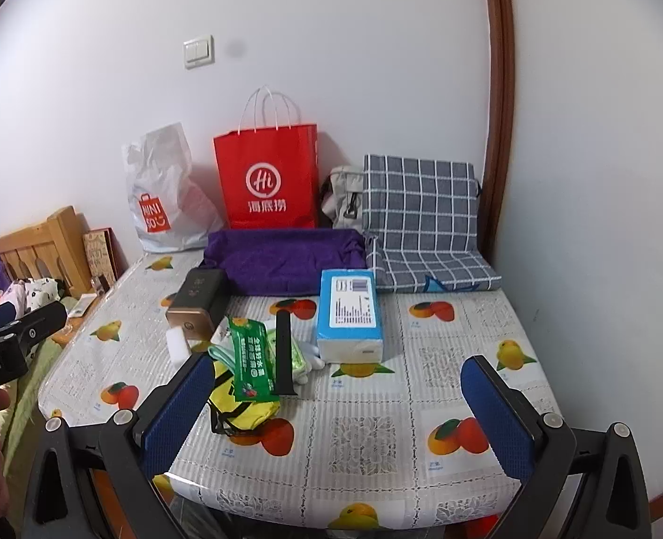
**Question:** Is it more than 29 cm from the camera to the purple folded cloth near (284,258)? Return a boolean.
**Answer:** True

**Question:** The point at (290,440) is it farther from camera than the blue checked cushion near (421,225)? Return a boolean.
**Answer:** False

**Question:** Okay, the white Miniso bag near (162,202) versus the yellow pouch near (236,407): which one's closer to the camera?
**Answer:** The yellow pouch.

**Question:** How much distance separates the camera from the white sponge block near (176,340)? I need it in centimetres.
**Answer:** 37.6 cm.

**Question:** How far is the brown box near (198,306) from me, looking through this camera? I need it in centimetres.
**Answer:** 42.4 cm.

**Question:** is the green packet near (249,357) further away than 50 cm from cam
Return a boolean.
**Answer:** False

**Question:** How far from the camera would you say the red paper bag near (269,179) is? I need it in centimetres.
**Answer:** 64.5 cm.

